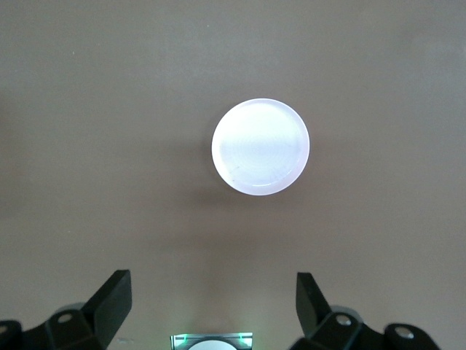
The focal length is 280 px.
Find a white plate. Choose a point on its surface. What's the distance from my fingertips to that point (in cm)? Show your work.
Where the fingertips would meet: pixel (216, 278), depth ~ 16.4 cm
White plate: pixel (261, 144), depth ~ 54.5 cm
Ahead = object depth - fingertip depth = 54.5 - 16.4 = 38.1 cm
Right of the fingertips ~ 6.1 cm
Down from the fingertips ~ -12.2 cm
Distance = sqrt(ahead**2 + right**2 + down**2) = sqrt(38.1**2 + 6.1**2 + (-12.2)**2) = 40.5 cm
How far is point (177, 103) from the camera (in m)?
0.521
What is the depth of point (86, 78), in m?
0.503
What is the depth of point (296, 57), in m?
0.506
